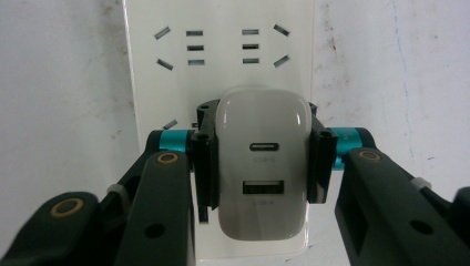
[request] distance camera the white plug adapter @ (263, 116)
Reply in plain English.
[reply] Seen from the camera, the white plug adapter @ (263, 116) lies at a depth of 88 millimeters.
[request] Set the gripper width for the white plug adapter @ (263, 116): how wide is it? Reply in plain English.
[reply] Side to side, the width of the white plug adapter @ (263, 116) is about 33 millimeters.
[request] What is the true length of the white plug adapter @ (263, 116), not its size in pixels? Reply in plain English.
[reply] The actual length of the white plug adapter @ (263, 116) is close to 60 millimeters.
